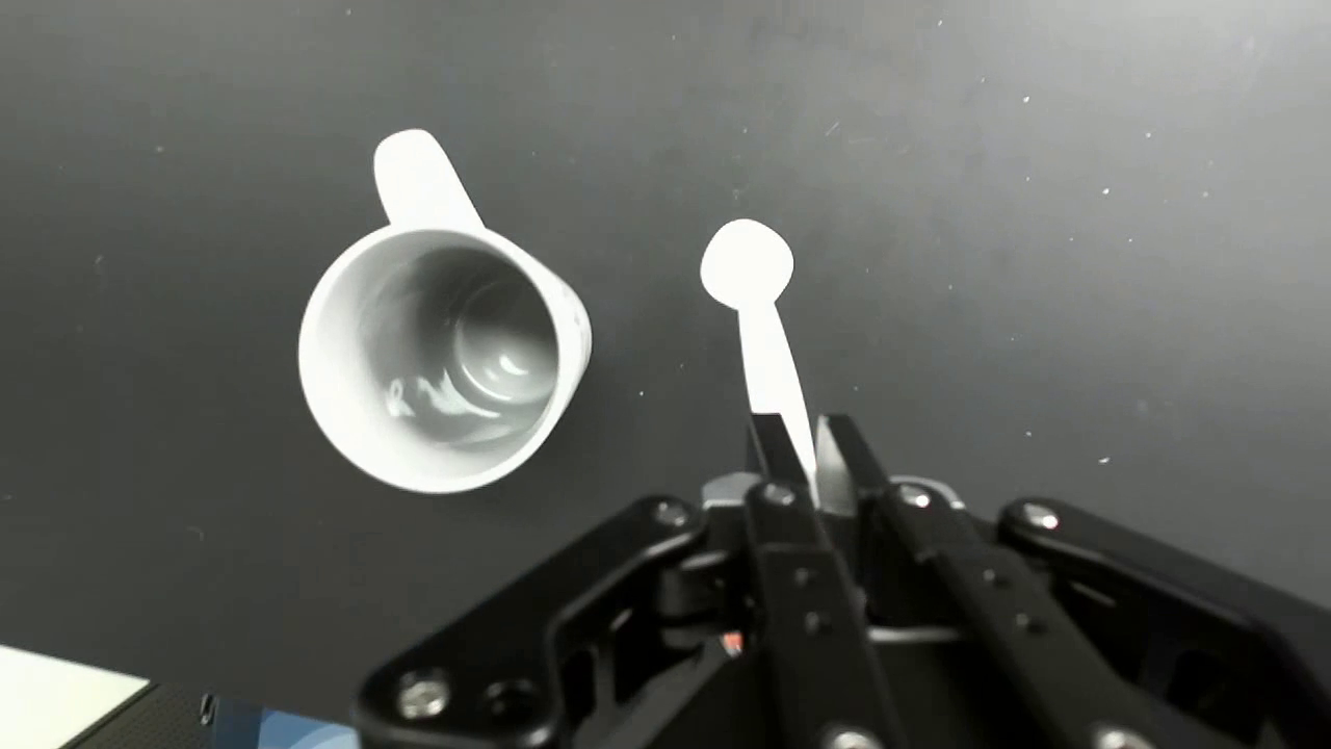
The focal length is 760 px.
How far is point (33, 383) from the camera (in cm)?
37.3
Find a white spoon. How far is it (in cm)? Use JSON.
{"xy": [746, 268], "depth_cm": 28.3}
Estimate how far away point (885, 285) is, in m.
0.36
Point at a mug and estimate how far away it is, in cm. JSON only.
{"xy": [445, 329], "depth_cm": 35.4}
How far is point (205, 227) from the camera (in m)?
0.36
